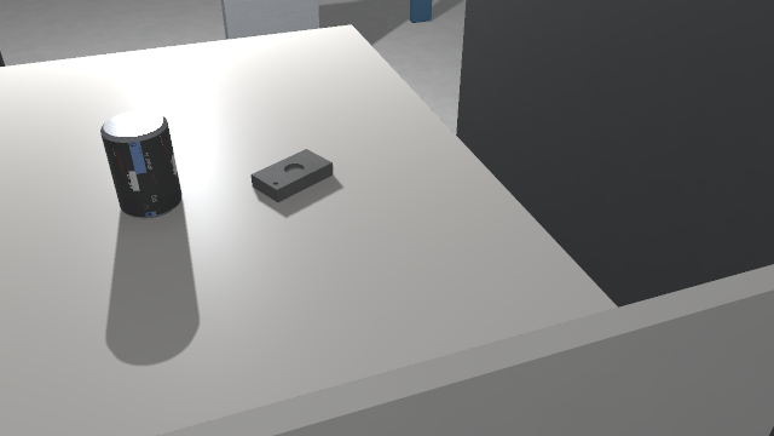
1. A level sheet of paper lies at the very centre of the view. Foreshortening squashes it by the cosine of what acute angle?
55 degrees
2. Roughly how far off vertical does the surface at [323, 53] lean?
90 degrees
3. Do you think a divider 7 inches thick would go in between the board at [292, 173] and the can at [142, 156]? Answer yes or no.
no
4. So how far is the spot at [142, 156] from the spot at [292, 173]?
7 inches
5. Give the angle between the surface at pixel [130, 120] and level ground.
0 degrees
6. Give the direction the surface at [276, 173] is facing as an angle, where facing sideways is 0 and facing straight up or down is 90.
90 degrees
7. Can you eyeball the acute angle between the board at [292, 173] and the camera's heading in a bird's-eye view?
44 degrees
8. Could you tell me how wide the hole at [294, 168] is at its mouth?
1 inch
